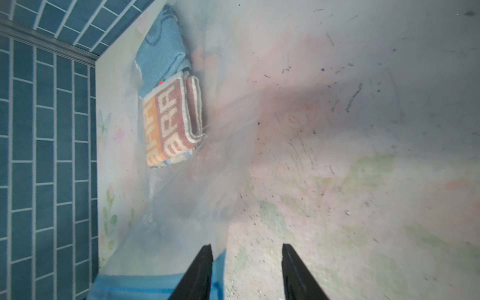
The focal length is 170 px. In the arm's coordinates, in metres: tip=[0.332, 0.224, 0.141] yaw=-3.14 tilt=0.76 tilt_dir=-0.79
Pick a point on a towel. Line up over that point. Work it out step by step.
Towel: at (172, 103)
Going straight down, the gripper lands at: (303, 206)
Error right in the image ≈ -0.187 m
Error up in the image ≈ 0.136 m
Image right, in the arm's axes = (cos(yaw), sin(yaw)) = (cos(-3.14), sin(-3.14)) = (-1.000, -0.002)
Image up, in the arm's axes = (-sin(yaw), cos(yaw)) = (0.002, -1.000)
Move = error right × image right + error up × image up = -0.187 × (-1.000, -0.002) + 0.136 × (0.002, -1.000) = (0.187, -0.136) m
New position = tip + move = (0.332, 0.224) + (0.187, -0.136) = (0.519, 0.088) m
Distance to move = √(0.187² + (-0.136)²) = 0.231 m
Lined up to begin with (within 0.02 m)? 0.231 ≥ 0.02, so no
